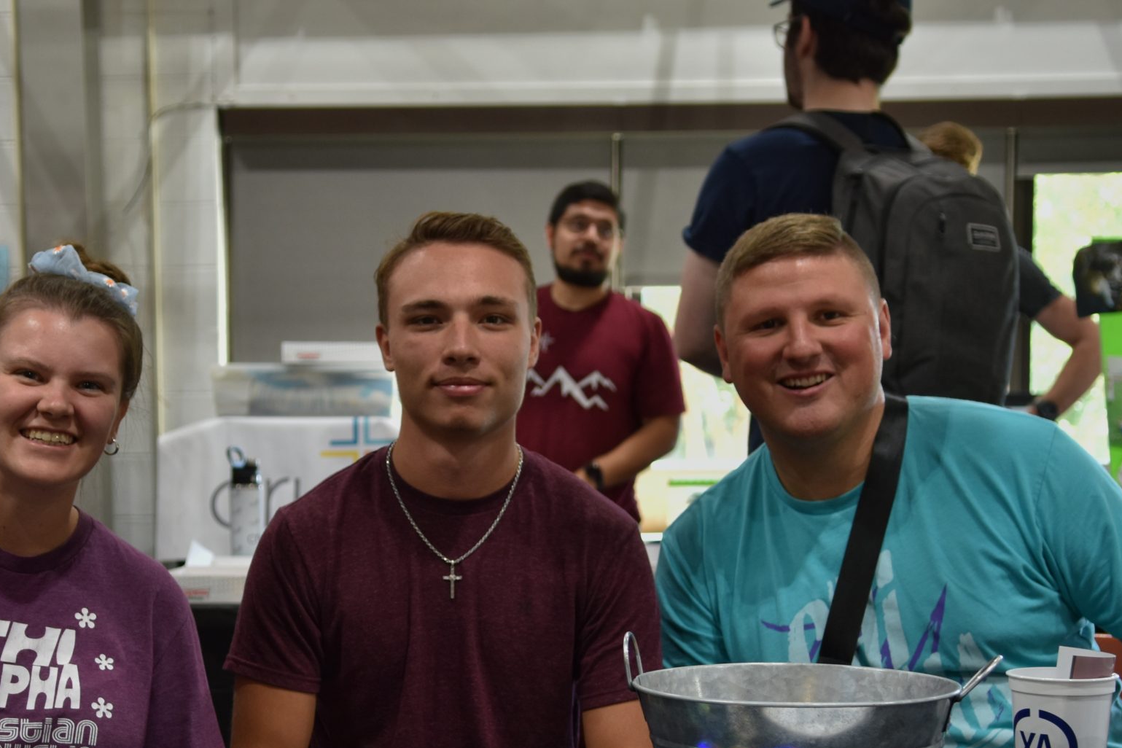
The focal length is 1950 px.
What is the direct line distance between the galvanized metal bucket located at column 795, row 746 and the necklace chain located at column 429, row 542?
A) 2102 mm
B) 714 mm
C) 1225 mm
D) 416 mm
B
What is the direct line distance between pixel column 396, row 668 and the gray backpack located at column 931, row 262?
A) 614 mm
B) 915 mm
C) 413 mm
B
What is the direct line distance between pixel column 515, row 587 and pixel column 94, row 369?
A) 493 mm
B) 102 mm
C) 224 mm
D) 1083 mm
A
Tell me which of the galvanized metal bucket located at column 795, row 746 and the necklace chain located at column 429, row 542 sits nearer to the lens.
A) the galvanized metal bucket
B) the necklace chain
A
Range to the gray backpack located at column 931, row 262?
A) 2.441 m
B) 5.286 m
A
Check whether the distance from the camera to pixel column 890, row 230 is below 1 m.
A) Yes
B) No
B
